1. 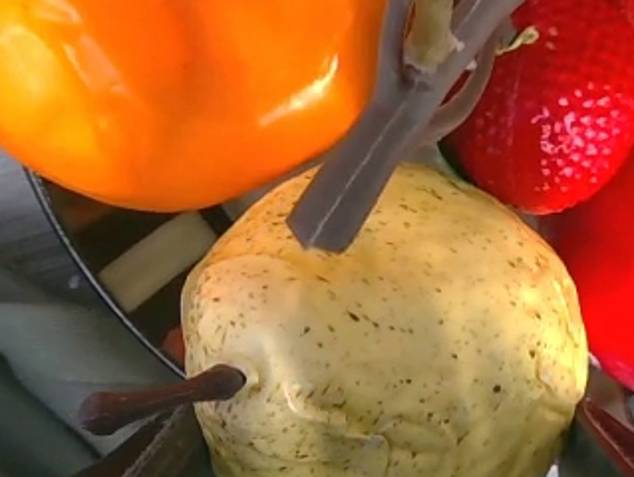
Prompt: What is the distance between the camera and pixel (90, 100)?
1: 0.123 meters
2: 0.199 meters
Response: 1

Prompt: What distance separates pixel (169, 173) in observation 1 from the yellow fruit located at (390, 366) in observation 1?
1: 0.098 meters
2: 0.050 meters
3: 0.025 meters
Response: 2

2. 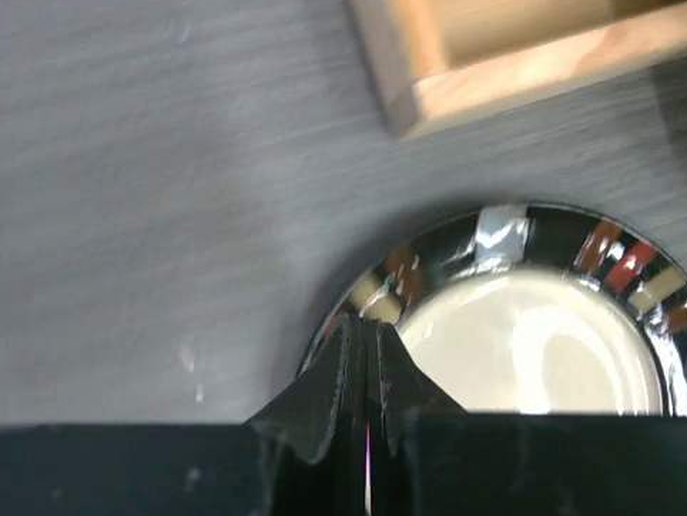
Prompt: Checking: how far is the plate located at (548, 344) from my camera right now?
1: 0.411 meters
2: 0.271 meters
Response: 2

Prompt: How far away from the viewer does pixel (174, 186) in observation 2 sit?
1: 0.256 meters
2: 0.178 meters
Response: 1

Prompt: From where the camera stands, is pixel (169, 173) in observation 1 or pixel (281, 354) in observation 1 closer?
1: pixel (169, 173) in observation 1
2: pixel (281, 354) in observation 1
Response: 2

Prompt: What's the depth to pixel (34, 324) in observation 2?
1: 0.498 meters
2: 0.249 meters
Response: 2

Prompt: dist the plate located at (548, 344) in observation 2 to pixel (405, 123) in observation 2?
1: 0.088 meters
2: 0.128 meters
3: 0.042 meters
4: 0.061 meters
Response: 2

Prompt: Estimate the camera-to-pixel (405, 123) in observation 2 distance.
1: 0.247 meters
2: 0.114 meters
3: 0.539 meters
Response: 1

